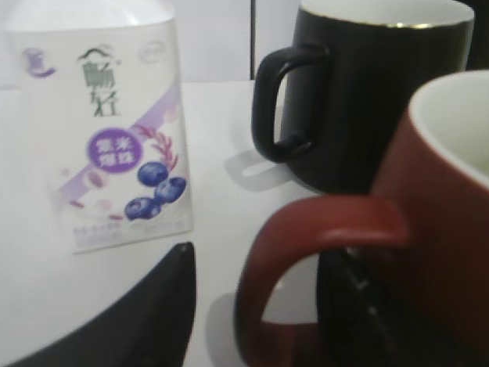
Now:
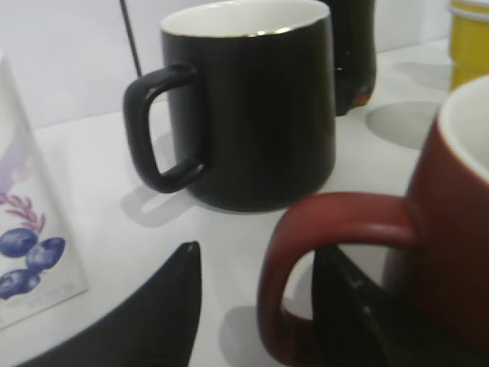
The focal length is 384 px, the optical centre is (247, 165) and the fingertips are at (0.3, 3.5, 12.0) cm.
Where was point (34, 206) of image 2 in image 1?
[173, 146]
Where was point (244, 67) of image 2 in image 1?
[374, 56]
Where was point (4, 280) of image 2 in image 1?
[134, 204]
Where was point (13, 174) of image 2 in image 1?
[165, 115]
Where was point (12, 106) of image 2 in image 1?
[176, 57]
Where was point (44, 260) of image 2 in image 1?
[167, 195]
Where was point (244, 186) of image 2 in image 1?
[344, 172]
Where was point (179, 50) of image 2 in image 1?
[316, 30]
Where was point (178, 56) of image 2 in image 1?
[314, 36]
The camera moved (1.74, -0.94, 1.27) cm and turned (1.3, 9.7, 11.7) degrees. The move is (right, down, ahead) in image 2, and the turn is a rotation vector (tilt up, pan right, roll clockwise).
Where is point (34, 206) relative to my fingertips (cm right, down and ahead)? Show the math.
Match in image 1: (173, 146)
Lens distortion: small
Corrected for the turn = (173, 146) rotated by (-1.3, -9.7, -11.7) degrees = (102, 177)
Disparity in x = 102 - 34 = 68 px
Pixels from centre = 102 - 247 = -145 px
Depth = (focal length * move right - pixels from centre * move ahead) / disparity = (384 * 1.74 - (-145) * 1.27) / 68 = (668.16 - (-184.15)) / 68 = 852.31 / 68 = 12.5 cm
Right of the camera = (x - centre x) * depth / focal length = (34 - 247) * 12.5 / 384 = -6.9 cm
Down from the camera = (y - centre y) * depth / focal length = (206 - 165) * 12.5 / 384 = 1.3 cm
Offset = (right, down, depth) - fingertips = (-6.9, 1.3, 12.5) - (0.3, 3.5, 12.0) = (-7.2, -2.2, 0.5) cm
Would the fingertips close on that exact spot? no
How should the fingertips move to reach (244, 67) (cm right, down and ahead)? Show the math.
Match in image 1: (374, 56)
Lens distortion: small
Corrected for the turn = (374, 56) rotated by (-1.3, -9.7, -11.7) degrees = (282, 53)
Disparity in x = 282 - 244 = 38 px
Pixels from centre = 282 - 247 = 35 px
Depth = (focal length * move right - pixels from centre * move ahead) / disparity = (384 * 1.74 - 35 * 1.27) / 38 = (668.16 - 44.45) / 38 = 623.71 / 38 = 16.4 cm
Right of the camera = (x - centre x) * depth / focal length = (244 - 247) * 16.4 / 384 = -0.1 cm
Down from the camera = (y - centre y) * depth / focal length = (67 - 165) * 16.4 / 384 = -4.2 cm
Offset = (right, down, depth) - fingertips = (-0.1, -4.2, 16.4) - (0.3, 3.5, 12.0) = (-0.4, -7.7, 4.4) cm
Would the fingertips close on that exact spot? no
